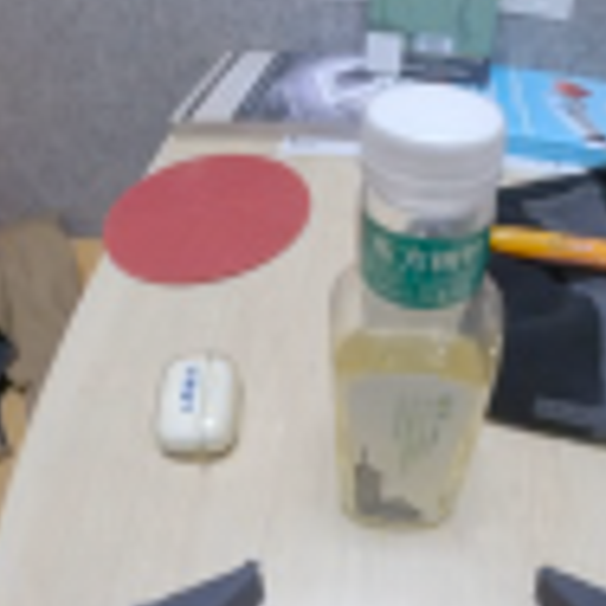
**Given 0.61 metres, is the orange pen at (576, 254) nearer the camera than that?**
yes

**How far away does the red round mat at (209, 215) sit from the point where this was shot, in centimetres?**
45.0 centimetres

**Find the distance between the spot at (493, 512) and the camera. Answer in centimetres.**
25.9 centimetres

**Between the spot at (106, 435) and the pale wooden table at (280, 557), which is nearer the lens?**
the pale wooden table at (280, 557)

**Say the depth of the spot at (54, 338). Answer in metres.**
0.716 metres

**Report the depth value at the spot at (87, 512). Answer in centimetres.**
27.5 centimetres

